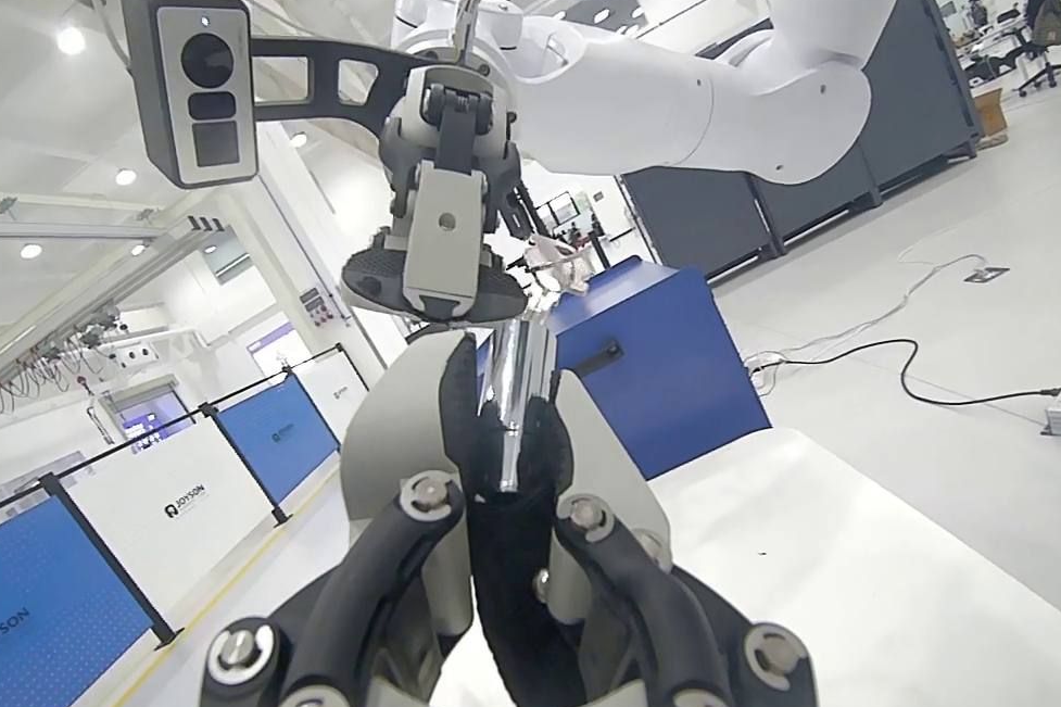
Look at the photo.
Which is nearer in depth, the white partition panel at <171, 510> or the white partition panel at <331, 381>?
the white partition panel at <171, 510>

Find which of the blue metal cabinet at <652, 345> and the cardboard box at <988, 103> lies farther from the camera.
the cardboard box

